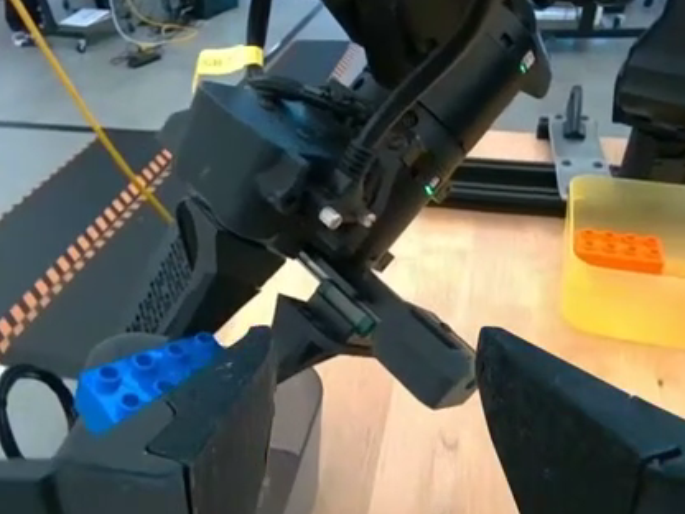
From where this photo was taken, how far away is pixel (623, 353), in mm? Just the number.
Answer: 379
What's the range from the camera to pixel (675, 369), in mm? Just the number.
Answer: 365
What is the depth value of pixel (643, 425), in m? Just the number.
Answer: 0.07
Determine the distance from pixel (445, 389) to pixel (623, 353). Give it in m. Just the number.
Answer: 0.27
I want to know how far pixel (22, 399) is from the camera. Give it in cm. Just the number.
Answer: 131
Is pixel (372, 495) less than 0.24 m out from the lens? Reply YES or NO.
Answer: NO
